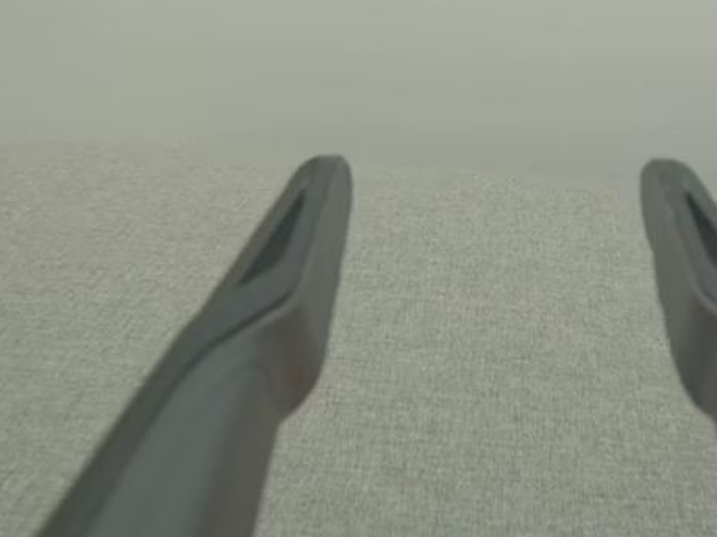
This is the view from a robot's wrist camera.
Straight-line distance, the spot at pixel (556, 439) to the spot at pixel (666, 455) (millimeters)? 36 millimeters
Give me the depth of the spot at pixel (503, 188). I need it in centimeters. 41.1 centimeters
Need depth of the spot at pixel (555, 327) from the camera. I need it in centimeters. 30.8 centimeters
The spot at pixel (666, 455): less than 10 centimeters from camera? no
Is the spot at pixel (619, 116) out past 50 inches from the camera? no
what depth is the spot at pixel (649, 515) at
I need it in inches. 9.2 inches
